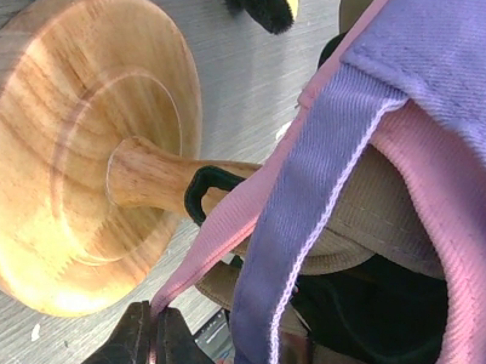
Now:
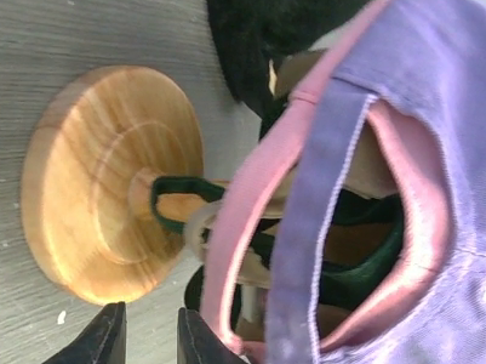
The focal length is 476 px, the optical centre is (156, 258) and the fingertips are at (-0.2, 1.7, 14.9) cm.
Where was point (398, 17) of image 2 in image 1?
out of view
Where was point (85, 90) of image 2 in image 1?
[26, 43]
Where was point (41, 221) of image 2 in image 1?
out of view
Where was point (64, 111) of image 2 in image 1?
out of view
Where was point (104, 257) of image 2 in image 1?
[82, 264]
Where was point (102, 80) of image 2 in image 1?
[51, 23]
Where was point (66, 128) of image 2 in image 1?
[3, 108]
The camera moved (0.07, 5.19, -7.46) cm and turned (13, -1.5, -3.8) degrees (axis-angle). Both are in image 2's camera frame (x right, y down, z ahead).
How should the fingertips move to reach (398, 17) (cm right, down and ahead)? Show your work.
In image 1: out of view, so can't triangulate
Estimated depth: about 16.9 cm
Right of the camera: about 8.7 cm
Down from the camera: about -8.7 cm
From the fingertips = (right, down, depth) - fingertips = (8.7, -8.7, 16.9) - (-0.2, 1.7, 14.9) = (8.9, -10.4, 2.0) cm
Between the fingers? no
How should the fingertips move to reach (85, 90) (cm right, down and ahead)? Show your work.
In image 1: (26, 43)
Lens distortion: small
Without the rotation = (26, 43) rotated by (-13, 1.5, 3.8) degrees = (58, 157)
Shift in y = 157 - 90 = 67 px
Pixels from centre = 157 - 258 = -101 px
Depth = (focal length * move down - pixels from centre * move ahead) / shift = (476 * 5.19 - (-101) * (-7.46)) / 67 = (2470.44 - 753.46) / 67 = 1716.98 / 67 = 25.6 cm
Right of the camera = (x - centre x) * depth / focal length = (85 - 156) * 25.6 / 476 = -3.8 cm
Down from the camera = (y - centre y) * depth / focal length = (90 - 258) * 25.6 / 476 = -9.0 cm
From the fingertips = (right, down, depth) - fingertips = (-3.8, -9.0, 25.6) - (-0.2, 1.7, 14.9) = (-3.6, -10.7, 10.7) cm
Between the fingers? no
